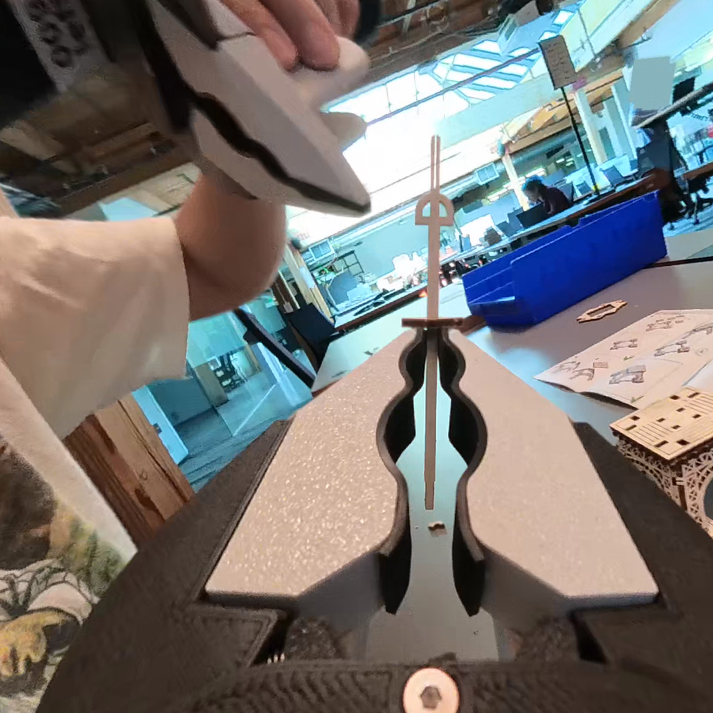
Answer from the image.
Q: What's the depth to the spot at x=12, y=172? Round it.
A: It's about 4.83 metres away.
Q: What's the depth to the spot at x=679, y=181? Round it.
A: It's about 3.55 metres away.
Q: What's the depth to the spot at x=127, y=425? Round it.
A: It's about 0.95 metres away.
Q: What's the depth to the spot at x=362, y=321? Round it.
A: It's about 3.14 metres away.
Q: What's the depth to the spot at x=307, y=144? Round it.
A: It's about 0.16 metres away.
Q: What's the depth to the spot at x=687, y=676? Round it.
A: It's about 0.05 metres away.
